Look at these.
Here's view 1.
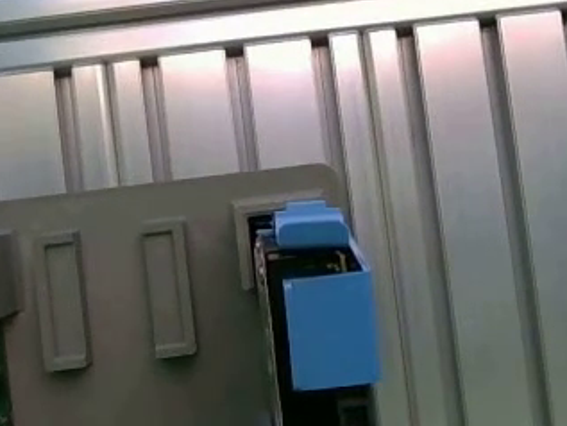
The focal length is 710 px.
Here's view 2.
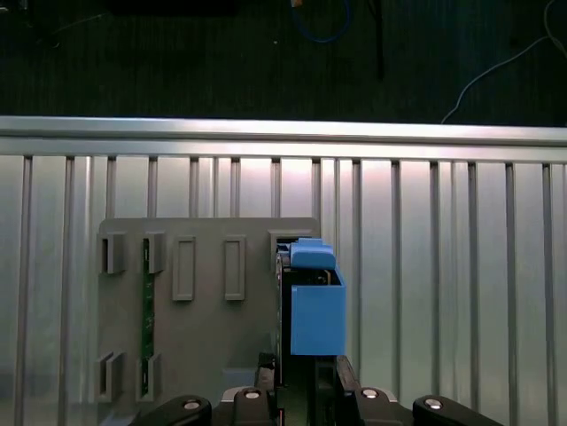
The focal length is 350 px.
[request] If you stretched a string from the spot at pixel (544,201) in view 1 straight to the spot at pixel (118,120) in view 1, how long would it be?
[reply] 20.0 cm
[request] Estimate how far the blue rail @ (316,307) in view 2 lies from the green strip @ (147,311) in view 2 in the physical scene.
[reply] 23.8 cm
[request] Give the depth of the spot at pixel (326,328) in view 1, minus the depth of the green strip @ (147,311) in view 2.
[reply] -14.3 cm
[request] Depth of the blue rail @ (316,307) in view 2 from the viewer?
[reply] 11.7 cm
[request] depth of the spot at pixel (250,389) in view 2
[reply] 11.3 cm
